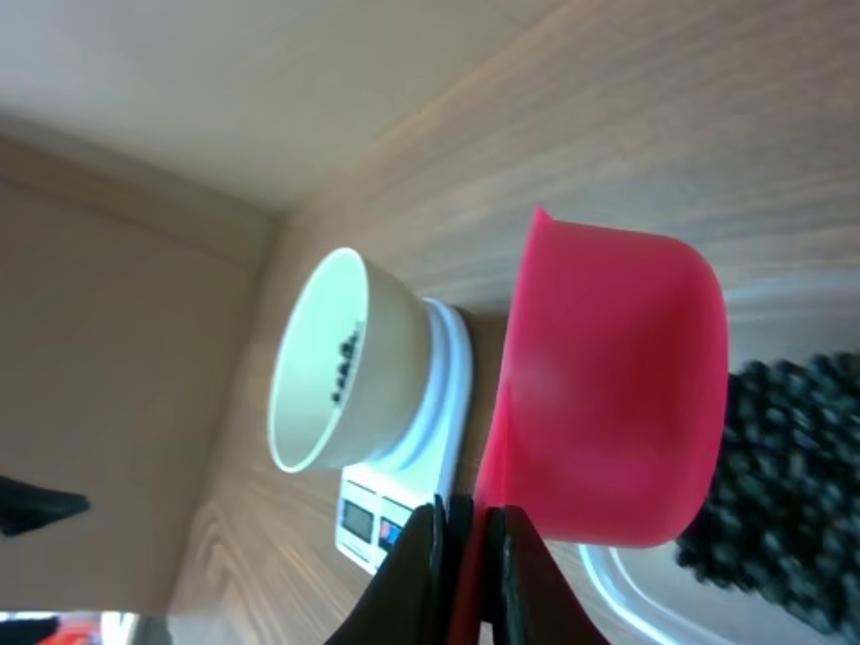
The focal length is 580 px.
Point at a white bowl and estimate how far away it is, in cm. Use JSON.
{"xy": [384, 375], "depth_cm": 37.3}
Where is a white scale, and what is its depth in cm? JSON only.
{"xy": [389, 484], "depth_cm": 44.6}
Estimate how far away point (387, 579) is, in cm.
6.8
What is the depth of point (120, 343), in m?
1.028
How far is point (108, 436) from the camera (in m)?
1.013
